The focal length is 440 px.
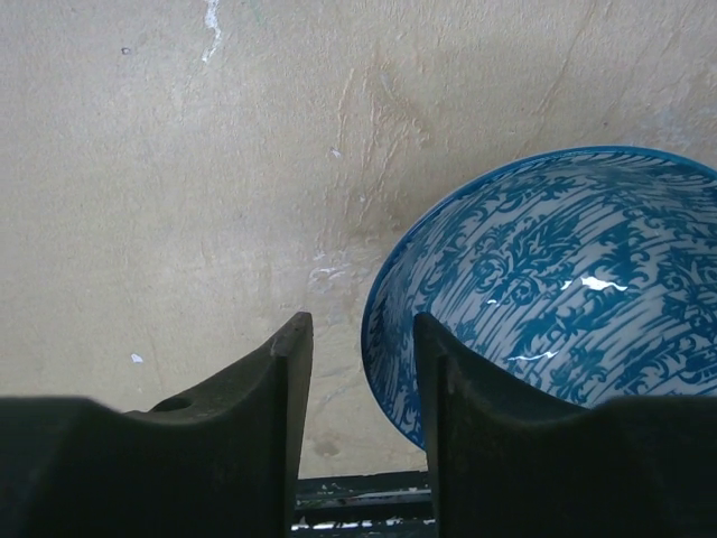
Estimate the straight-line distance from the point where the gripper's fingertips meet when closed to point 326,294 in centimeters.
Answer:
4.6

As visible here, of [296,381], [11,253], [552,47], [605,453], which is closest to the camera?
[605,453]

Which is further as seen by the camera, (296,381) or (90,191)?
(90,191)

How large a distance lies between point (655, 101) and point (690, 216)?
0.139ft

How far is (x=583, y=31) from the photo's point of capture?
0.461 feet

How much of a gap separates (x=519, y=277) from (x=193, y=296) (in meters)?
0.139

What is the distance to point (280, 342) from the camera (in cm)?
11.4

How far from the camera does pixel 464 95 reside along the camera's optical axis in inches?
5.97

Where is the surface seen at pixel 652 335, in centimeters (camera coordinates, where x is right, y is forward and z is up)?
(10.2, 15.6, -2.2)

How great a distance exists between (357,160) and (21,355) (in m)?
0.199

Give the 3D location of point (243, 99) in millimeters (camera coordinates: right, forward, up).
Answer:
(-44, 156, 63)

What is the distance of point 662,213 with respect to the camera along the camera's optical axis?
0.141 meters

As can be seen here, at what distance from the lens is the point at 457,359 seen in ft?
0.327

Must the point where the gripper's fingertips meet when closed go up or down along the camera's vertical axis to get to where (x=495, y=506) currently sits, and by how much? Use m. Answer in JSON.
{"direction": "down", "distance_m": 0.017}

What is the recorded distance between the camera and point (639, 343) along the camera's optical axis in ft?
0.518

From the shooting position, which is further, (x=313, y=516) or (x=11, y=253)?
(x=313, y=516)

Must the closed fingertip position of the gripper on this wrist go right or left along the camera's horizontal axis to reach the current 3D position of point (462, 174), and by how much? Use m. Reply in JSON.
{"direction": "right", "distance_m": 0.037}

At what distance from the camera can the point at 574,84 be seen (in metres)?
0.148

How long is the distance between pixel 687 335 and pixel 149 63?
0.210 meters

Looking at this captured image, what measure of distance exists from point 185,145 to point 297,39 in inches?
2.26

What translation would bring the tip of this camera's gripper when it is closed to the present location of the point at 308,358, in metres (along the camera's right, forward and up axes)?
(-0.016, -0.018, -0.009)

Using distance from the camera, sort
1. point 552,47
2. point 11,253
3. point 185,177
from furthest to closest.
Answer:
point 11,253, point 185,177, point 552,47

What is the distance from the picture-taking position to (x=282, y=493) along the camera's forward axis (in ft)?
0.299

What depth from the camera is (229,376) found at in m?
0.091

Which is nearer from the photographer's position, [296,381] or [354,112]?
[296,381]

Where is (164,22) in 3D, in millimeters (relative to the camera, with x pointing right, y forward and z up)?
(-68, 146, 85)

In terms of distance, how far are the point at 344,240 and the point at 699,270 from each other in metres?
0.126
